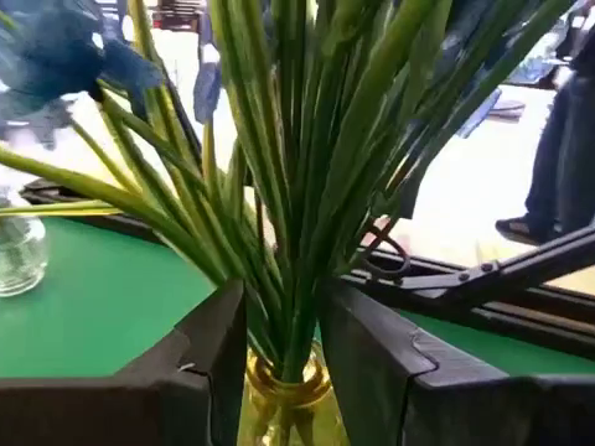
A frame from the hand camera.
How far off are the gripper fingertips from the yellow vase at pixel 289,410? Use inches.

1.7 in

